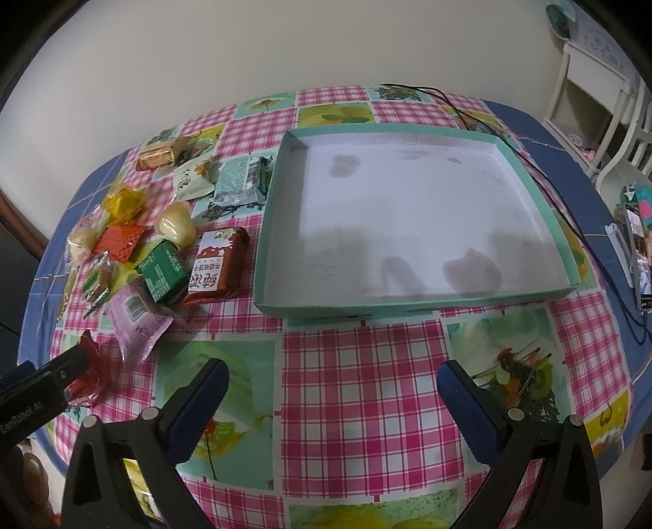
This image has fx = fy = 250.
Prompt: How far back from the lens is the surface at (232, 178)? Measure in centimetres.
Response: 23.8

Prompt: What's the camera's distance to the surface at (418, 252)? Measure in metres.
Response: 0.202

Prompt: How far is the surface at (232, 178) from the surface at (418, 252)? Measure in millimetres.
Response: 203

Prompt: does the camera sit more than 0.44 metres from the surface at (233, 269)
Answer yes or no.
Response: No.

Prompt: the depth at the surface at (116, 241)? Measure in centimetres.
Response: 24.1

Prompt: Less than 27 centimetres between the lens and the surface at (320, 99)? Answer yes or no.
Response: No.

